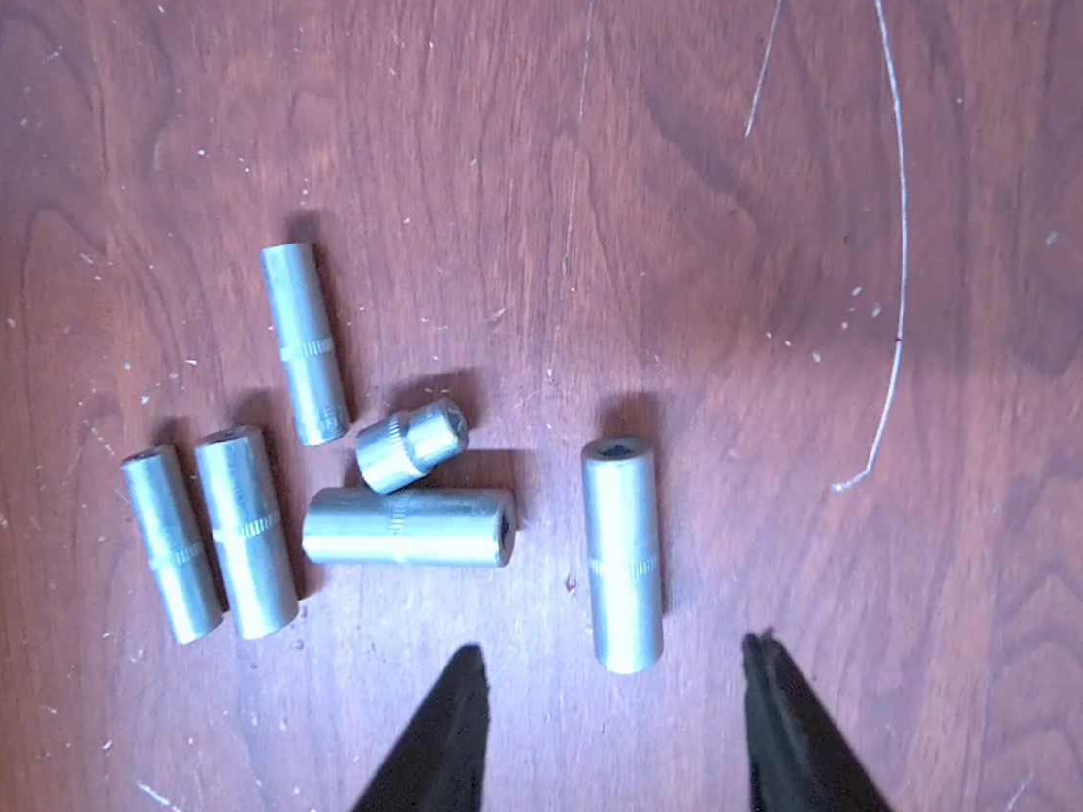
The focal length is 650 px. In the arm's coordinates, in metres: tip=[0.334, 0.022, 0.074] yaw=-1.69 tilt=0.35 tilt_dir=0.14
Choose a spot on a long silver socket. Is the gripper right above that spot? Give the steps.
Long silver socket: at (232, 454)
Spot straight below the gripper: (655, 533)
Gap right in the image: about -0.101 m
Gap up in the image: about 0.011 m
Image right, in the arm's axes = (cos(yaw), sin(yaw)) = (cos(-1.69), sin(-1.69)) = (-0.119, -0.993)
Image up, in the arm's axes = (-sin(yaw), cos(yaw)) = (0.993, -0.119)
Move = gap right * image right + gap up * image up = -0.101 * (-0.119, -0.993) + 0.011 * (0.993, -0.119) = (0.023, 0.099) m
Goal = tip + move = (0.334, 0.022) + (0.023, 0.099) = (0.357, 0.121) m
Length of the move = sqrt(0.023^2 + 0.099^2) = 0.102 m
Lined up (within 0.02 m)? 0.102 >= 0.02, so no
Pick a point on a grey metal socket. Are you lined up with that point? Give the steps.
Grey metal socket: at (426, 527)
Spot straight below the gripper: (655, 533)
Gap right in the image: about -0.051 m
Gap up in the image: about -0.001 m
Image right, in the arm's axes = (cos(yaw), sin(yaw)) = (cos(-1.69), sin(-1.69)) = (-0.119, -0.993)
Image up, in the arm's axes = (-sin(yaw), cos(yaw)) = (0.993, -0.119)
Move = gap right * image right + gap up * image up = -0.051 * (-0.119, -0.993) + (-0.001) * (0.993, -0.119) = (0.005, 0.051) m
Goal = tip + move = (0.334, 0.022) + (0.005, 0.051) = (0.339, 0.073) m
Length of the move = sqrt(0.005^2 + 0.051^2) = 0.051 m
Lined up (within 0.02 m)? 0.051 >= 0.02, so no
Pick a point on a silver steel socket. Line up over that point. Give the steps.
Silver steel socket: at (154, 478)
Spot straight below the gripper: (655, 533)
Gap right in the image: about -0.124 m
Gap up in the image: about 0.003 m
Image right, in the arm's axes = (cos(yaw), sin(yaw)) = (cos(-1.69), sin(-1.69)) = (-0.119, -0.993)
Image up, in the arm's axes = (-sin(yaw), cos(yaw)) = (0.993, -0.119)
Move = gap right * image right + gap up * image up = -0.124 * (-0.119, -0.993) + 0.003 * (0.993, -0.119) = (0.018, 0.123) m
Goal = tip + move = (0.334, 0.022) + (0.018, 0.123) = (0.352, 0.145) m
Length of the move = sqrt(0.018^2 + 0.123^2) = 0.124 m
Already lined up (within 0.02 m)? 0.124 >= 0.02, so no
